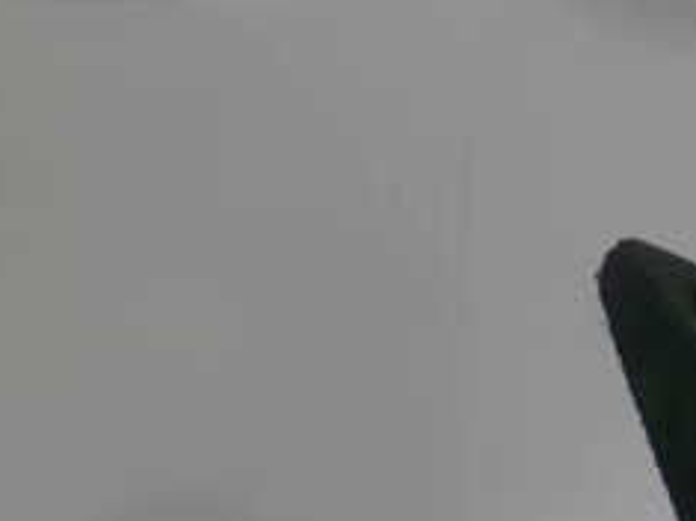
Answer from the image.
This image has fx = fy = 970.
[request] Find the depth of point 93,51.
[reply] About 308 millimetres
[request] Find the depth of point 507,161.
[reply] About 302 millimetres
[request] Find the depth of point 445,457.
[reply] About 262 millimetres
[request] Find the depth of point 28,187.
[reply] About 284 millimetres
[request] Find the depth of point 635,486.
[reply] About 264 millimetres
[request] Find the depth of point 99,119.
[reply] About 297 millimetres
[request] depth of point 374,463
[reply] About 259 millimetres
